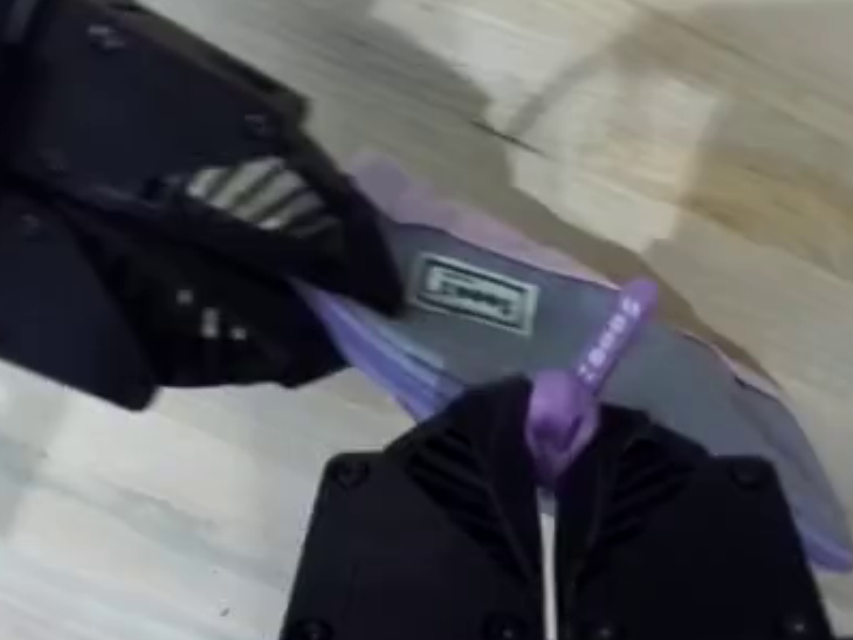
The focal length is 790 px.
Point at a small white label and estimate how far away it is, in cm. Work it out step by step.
Position in the image: (463, 291)
Edges: (414, 277), (535, 308)
Span in the image = √((535 − 414)² + (308 − 277)²) = 125 px
Real span ≈ 3.7 cm
Distance = focal length × real span / span in the image = 790 × 3.7 / 125 = 23.4 cm
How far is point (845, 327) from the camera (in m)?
0.324
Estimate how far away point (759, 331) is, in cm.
32.9
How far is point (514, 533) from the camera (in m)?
0.148
